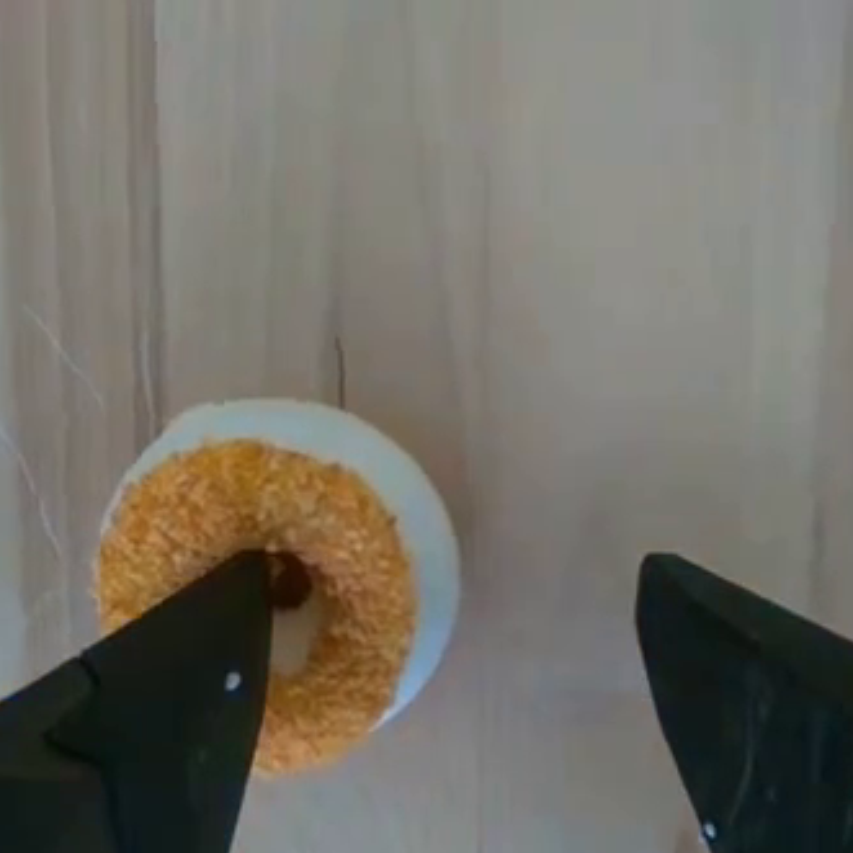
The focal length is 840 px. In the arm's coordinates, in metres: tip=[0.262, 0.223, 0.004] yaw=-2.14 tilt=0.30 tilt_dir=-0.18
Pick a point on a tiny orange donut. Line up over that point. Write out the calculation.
Tiny orange donut: pixel (274, 606)
Where the gripper would land: (470, 593)
Error right in the picture ≈ -0.024 m
Error up in the picture ≈ 0.002 m
Picture right, in the arm's axes = (cos(yaw), sin(yaw)) = (cos(-2.14), sin(-2.14)) = (-0.539, -0.842)
Picture up, in the arm's axes = (-sin(yaw), cos(yaw)) = (0.842, -0.539)
Move = error right × picture right + error up × picture up = -0.024 × (-0.539, -0.842) + 0.002 × (0.842, -0.539) = (0.015, 0.019) m
New position = tip + move = (0.262, 0.223) + (0.015, 0.019) = (0.277, 0.242) m
Distance to move = √(0.015² + 0.019²) = 0.024 m
Lined up to begin with (within 0.02 m)? 0.024 ≥ 0.02, so no
